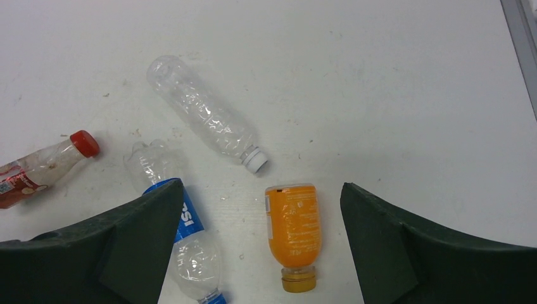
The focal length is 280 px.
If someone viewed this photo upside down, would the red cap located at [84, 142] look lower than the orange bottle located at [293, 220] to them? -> yes
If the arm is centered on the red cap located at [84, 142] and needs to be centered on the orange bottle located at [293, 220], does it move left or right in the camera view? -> right
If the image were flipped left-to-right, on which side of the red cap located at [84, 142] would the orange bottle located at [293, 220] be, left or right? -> left
